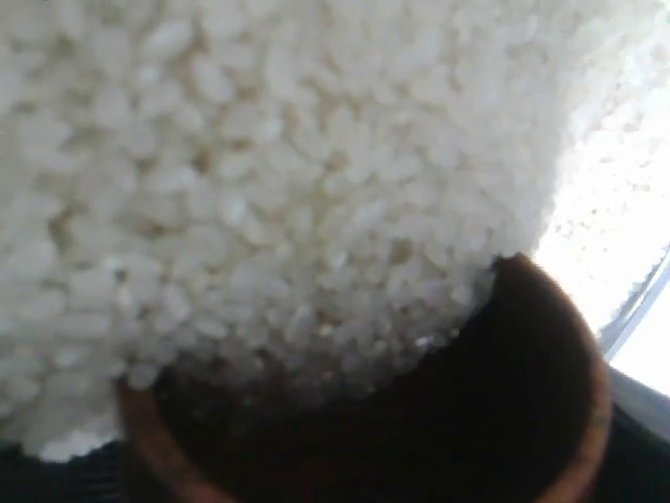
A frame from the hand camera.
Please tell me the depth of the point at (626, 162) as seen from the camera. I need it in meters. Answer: 0.126
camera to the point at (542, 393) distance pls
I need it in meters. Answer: 0.092
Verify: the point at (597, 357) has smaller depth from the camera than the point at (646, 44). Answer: Yes
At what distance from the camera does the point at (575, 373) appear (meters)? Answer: 0.084
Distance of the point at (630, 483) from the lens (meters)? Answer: 0.075
